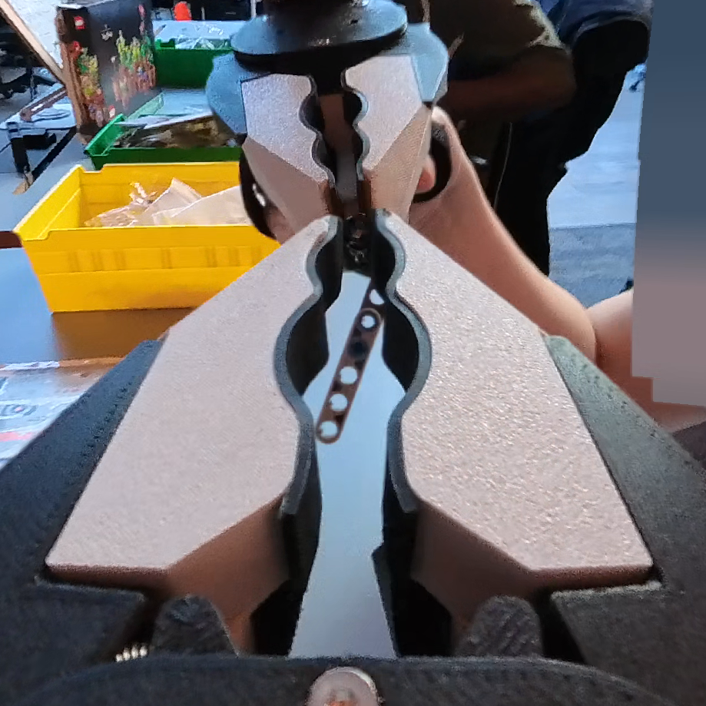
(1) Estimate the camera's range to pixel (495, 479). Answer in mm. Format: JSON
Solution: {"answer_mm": 76}
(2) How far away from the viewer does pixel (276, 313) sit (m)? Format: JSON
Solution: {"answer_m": 0.102}
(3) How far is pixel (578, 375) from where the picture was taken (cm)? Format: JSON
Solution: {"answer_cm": 8.9}
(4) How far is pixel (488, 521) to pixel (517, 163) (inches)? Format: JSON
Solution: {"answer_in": 52.5}
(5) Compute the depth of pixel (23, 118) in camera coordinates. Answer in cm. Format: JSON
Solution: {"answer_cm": 130.8}
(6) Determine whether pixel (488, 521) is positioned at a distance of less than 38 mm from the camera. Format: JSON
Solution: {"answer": false}
